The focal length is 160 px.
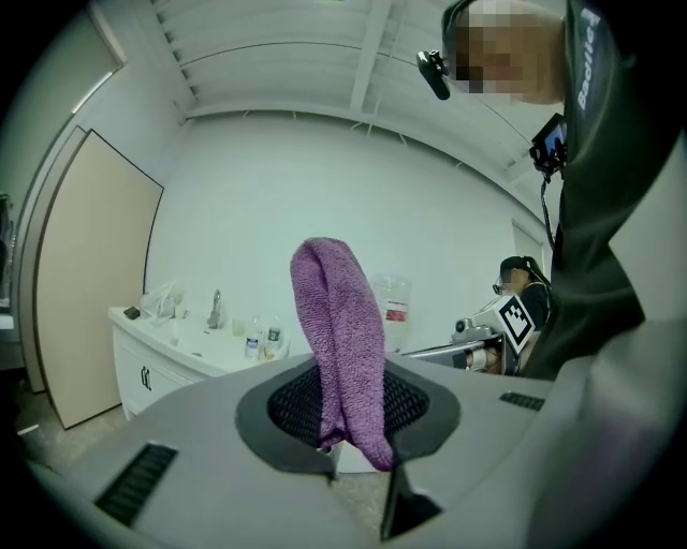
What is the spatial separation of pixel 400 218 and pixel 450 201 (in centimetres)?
62.6

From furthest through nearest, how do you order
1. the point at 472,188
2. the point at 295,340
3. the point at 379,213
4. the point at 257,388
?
the point at 472,188 > the point at 379,213 > the point at 295,340 > the point at 257,388

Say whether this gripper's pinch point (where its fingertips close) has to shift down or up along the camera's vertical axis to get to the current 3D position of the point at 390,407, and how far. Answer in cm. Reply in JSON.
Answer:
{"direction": "down", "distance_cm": 2.2}

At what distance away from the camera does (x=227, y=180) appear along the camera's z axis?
3.468 ft

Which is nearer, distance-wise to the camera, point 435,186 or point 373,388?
point 373,388

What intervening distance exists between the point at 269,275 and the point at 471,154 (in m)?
2.226

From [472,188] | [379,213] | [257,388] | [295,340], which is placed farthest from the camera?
[472,188]

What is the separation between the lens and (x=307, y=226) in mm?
1097

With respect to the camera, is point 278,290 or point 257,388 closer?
point 257,388

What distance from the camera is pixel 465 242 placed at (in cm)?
127.9

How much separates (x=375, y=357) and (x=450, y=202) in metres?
1.737

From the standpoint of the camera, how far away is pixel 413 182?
1267 mm

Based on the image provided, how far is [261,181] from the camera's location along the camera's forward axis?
3.583 feet

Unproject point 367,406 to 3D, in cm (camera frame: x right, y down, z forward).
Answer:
(1.3, 7.3, 7.3)

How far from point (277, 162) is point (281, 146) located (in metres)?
0.197

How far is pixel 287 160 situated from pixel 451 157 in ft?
5.676

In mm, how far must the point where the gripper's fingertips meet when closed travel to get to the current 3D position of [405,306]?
837

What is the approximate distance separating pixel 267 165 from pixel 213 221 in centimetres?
62.6

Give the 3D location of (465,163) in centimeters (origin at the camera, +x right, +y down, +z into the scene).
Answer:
(126.3, -114.9, 125.9)

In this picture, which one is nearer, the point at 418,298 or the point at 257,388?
the point at 257,388

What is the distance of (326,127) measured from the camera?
1.226 metres

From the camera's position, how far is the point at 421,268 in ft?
3.868

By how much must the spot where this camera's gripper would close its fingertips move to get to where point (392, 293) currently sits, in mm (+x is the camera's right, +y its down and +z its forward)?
(261, 59, 769)

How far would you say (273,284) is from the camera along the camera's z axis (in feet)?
3.351

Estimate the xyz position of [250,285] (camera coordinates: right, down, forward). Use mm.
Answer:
(-630, 84, 1000)

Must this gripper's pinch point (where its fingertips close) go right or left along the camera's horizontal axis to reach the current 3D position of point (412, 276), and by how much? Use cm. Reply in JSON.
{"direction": "right", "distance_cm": 50.7}

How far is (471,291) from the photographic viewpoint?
1.233m
